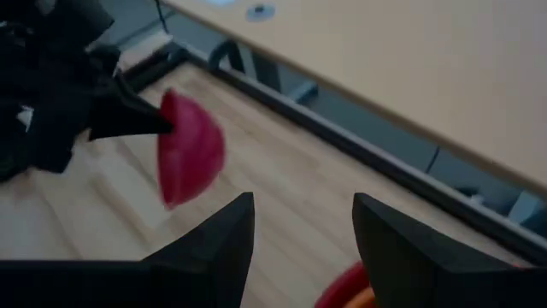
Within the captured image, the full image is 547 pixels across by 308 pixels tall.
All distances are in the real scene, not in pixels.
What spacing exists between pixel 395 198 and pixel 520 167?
161 millimetres

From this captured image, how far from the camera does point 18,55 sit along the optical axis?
222 millimetres

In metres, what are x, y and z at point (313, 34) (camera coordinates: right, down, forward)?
(0.083, -0.263, 0.601)

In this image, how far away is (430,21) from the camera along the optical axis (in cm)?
57.5

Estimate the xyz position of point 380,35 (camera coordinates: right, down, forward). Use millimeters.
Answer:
(219, -247, 569)

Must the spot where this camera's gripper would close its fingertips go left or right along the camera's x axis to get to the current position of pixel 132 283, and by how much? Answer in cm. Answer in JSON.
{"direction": "left", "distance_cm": 2.9}

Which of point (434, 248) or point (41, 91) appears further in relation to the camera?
point (41, 91)

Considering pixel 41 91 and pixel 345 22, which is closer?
pixel 41 91

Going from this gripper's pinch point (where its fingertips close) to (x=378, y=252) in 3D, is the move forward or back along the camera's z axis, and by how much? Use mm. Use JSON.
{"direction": "back", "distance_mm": 27}

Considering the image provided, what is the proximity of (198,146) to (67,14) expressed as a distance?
15.1 cm

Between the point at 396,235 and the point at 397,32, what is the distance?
609mm

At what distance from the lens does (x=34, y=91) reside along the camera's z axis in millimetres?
229

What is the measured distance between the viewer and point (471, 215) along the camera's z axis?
36.4 cm

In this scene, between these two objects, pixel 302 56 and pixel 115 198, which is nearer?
pixel 115 198

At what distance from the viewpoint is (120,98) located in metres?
0.27

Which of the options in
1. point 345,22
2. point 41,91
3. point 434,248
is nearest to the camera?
point 434,248

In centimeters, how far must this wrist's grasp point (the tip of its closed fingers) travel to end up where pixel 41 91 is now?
24.9

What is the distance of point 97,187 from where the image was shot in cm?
47.5

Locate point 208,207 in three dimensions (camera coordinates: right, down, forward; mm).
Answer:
(-102, 80, 427)

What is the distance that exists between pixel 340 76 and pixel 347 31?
15.2 centimetres

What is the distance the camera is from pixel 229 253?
0.226 ft

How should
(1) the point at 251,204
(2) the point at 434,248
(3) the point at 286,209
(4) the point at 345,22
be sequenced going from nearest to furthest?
(2) the point at 434,248, (1) the point at 251,204, (3) the point at 286,209, (4) the point at 345,22

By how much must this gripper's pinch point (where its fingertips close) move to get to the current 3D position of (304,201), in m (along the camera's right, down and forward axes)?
(0.034, 0.050, 0.304)

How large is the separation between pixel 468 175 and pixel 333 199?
203 mm

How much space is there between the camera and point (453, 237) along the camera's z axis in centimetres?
35.9

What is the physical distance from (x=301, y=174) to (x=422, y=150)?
0.21 m

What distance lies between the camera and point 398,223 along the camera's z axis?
0.249ft
